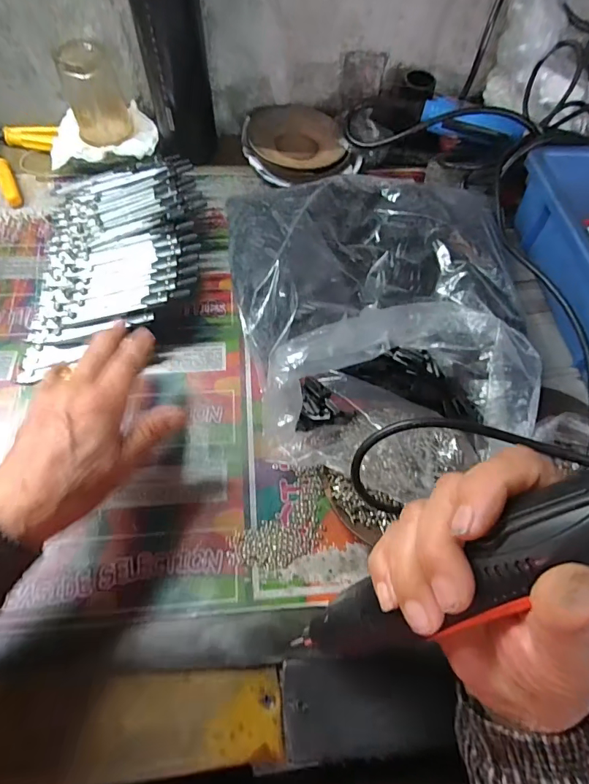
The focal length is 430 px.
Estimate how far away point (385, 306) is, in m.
0.330
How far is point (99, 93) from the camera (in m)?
0.429
